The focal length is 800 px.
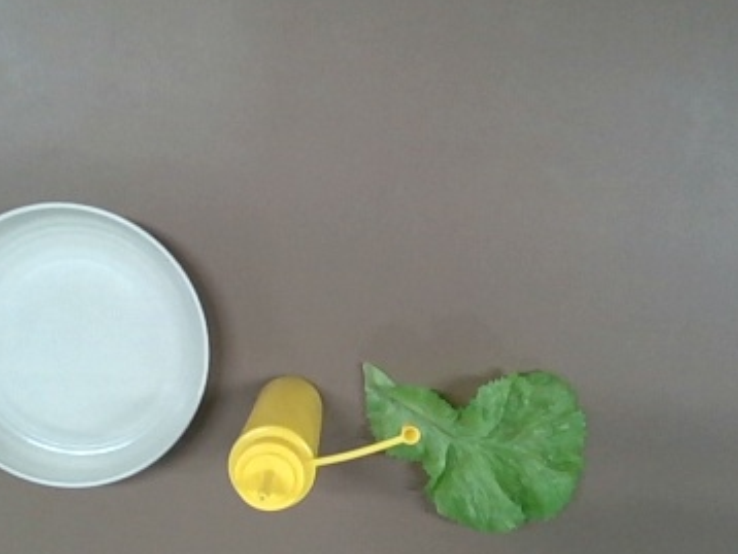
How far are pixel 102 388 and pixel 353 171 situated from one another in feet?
0.766

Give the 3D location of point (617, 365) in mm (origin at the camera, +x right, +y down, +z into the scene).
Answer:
(173, 63, 570)

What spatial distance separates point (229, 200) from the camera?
0.548m

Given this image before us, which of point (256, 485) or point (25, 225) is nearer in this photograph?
point (256, 485)

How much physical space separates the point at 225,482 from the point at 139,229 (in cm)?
19.3

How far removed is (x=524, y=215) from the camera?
21.93 inches

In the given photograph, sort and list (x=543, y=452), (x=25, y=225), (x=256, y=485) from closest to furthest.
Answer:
(x=256, y=485)
(x=25, y=225)
(x=543, y=452)

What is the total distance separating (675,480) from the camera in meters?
0.581

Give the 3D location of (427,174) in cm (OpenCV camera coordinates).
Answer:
(3.9, -7.0, 55.1)

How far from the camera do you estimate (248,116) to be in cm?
54.2

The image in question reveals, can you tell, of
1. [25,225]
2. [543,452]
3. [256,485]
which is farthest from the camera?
[543,452]

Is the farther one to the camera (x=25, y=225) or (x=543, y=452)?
(x=543, y=452)

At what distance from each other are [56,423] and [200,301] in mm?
137

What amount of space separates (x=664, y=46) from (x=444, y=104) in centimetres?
15.0

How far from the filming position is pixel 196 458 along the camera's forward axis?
56.5 centimetres

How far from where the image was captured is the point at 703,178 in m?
0.560

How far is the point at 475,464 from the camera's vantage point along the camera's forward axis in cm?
55.4

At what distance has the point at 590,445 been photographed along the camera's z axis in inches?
22.66

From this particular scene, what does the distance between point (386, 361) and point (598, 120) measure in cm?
21.8

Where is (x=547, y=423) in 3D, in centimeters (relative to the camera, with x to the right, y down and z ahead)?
(12.3, 10.2, 56.1)

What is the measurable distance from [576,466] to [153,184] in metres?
0.355

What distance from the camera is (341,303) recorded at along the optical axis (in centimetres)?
55.8
